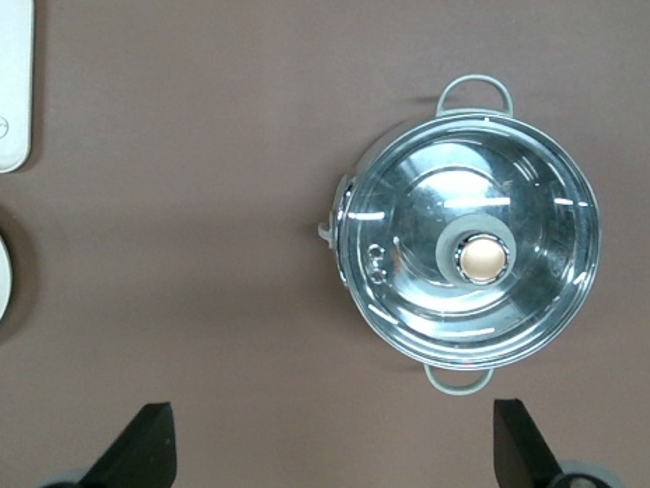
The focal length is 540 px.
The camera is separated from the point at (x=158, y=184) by 25 inches.
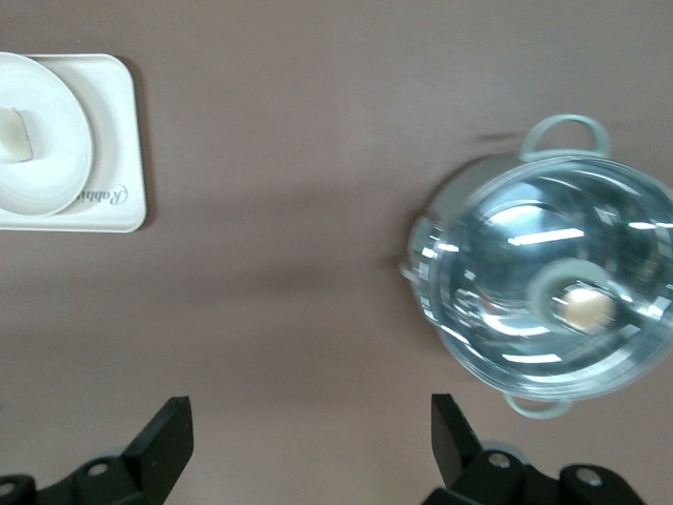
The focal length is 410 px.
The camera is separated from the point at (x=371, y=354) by 22 inches.
